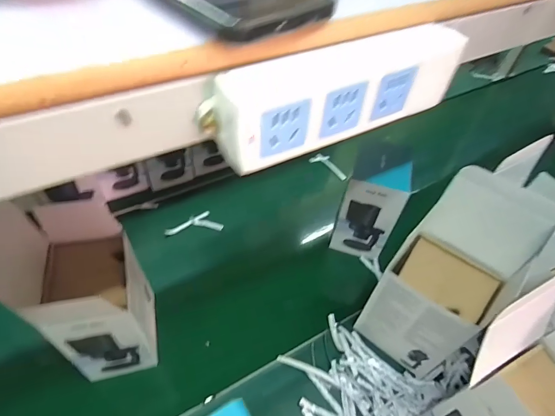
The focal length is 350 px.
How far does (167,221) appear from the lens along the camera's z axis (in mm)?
929

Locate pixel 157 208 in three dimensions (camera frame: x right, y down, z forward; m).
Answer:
(-0.320, 0.001, 0.920)

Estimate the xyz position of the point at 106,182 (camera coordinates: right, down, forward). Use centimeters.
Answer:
(-43.0, -6.4, 86.9)

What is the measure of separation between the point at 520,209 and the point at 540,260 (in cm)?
19.0

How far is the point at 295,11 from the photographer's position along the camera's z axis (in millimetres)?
184

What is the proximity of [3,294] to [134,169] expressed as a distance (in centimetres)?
52.0

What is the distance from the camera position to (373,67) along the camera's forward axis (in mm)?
208

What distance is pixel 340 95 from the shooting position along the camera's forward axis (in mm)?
204

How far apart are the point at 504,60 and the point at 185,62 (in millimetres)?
1612

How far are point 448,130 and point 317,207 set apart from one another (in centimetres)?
95.6

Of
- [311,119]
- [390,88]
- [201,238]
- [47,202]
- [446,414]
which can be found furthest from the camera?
[201,238]

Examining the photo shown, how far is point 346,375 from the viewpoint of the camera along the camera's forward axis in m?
0.654

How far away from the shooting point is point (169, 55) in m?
0.167

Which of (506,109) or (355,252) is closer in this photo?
(355,252)

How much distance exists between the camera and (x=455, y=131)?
171.6 centimetres

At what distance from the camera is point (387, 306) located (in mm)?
598

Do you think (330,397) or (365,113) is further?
(330,397)

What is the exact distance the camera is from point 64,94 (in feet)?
0.504

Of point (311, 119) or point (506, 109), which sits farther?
point (506, 109)

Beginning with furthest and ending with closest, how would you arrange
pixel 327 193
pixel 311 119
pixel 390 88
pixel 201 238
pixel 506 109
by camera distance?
pixel 506 109 → pixel 327 193 → pixel 201 238 → pixel 390 88 → pixel 311 119

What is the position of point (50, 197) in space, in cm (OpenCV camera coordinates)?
(-48.1, -2.3, 72.7)

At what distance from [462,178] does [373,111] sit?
37.6 centimetres

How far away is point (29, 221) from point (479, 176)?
656 mm
